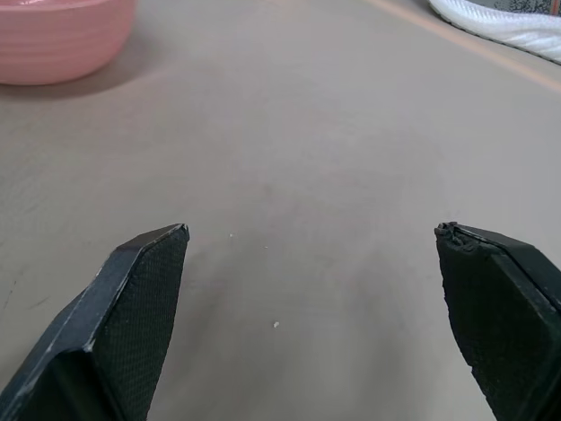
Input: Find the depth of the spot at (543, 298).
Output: about 62 mm
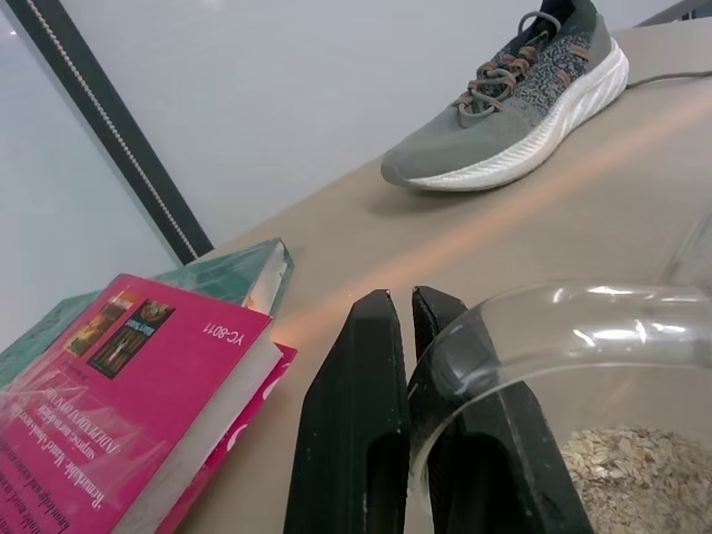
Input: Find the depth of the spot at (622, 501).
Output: about 106 mm
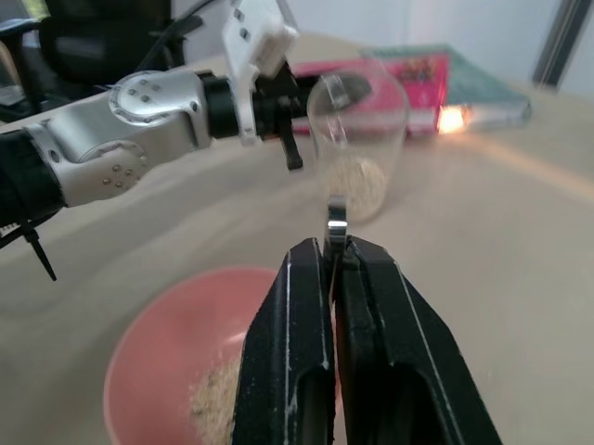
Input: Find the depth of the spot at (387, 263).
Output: about 78 mm
